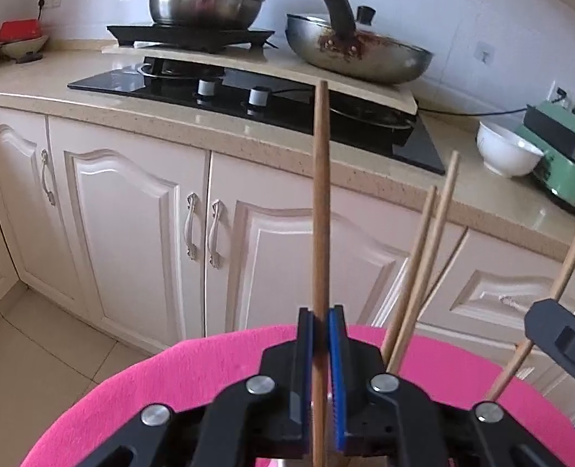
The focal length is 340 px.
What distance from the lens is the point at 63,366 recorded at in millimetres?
864

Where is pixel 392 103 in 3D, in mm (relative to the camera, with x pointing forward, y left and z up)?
(511, -171, 215)

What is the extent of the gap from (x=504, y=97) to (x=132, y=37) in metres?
0.995

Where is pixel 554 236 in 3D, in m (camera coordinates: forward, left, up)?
(0.420, -0.427, -0.005)

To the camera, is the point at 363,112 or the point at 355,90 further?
the point at 363,112

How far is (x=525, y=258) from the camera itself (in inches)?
17.83

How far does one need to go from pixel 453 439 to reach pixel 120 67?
0.956 metres

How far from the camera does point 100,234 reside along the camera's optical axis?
0.687m

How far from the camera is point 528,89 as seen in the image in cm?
75.2

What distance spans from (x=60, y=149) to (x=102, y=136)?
148 millimetres

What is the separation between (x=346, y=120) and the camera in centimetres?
60.7

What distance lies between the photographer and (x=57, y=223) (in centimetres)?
71.2

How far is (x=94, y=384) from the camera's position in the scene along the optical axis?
854mm

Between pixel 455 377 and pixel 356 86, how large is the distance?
465 mm

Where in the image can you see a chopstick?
[321,206]

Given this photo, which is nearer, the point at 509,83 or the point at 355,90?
the point at 355,90

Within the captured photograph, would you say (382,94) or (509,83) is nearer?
(382,94)

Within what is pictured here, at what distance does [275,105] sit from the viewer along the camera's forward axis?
1.951ft
